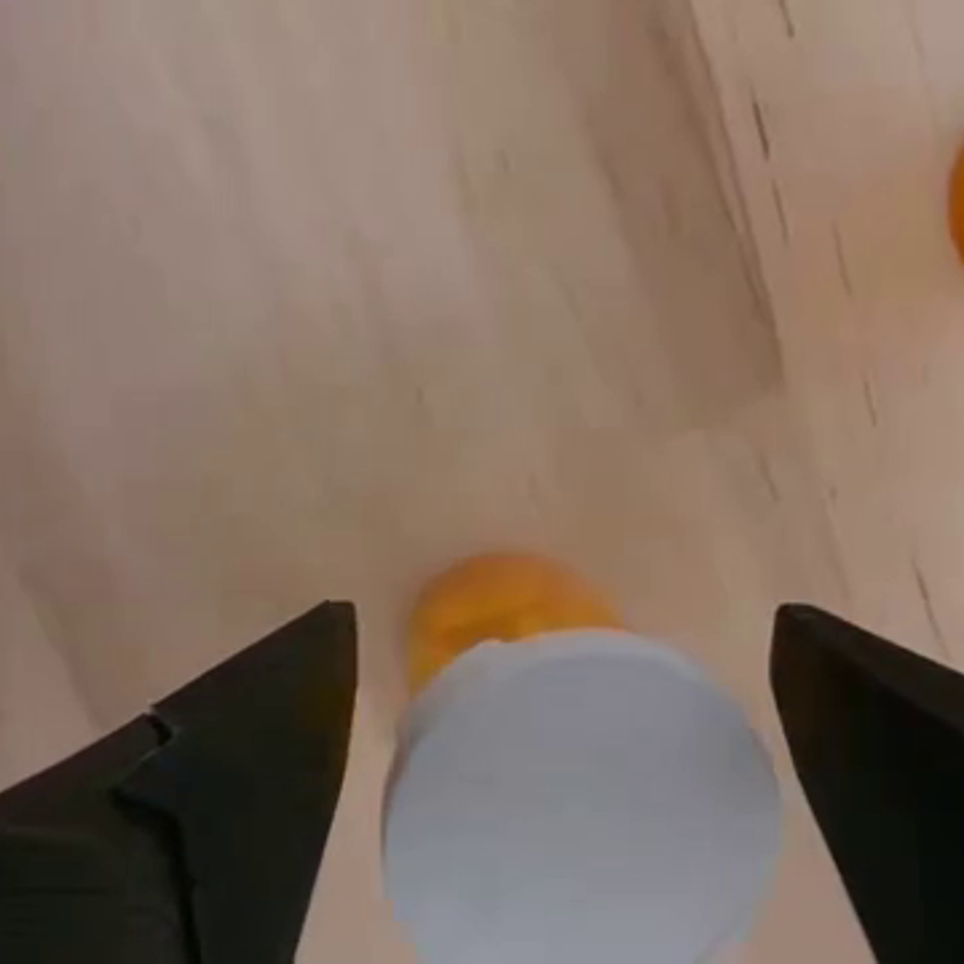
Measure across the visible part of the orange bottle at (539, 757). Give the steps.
True size: about 4.1 cm
Edge pixels: (397, 757), (772, 757)
Size in the image = 772 - 397 = 375 px
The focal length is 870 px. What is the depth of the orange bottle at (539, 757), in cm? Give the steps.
Depth = focal length * true size / size in the image = 870 * 4.1 / 375 = 9.5 cm
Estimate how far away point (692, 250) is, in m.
0.155
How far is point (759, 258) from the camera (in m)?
0.157
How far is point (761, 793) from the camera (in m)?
0.095
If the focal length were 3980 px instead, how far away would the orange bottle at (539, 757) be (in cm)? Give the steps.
Depth = focal length * true size / size in the image = 3980 * 4.1 / 375 = 43.5 cm
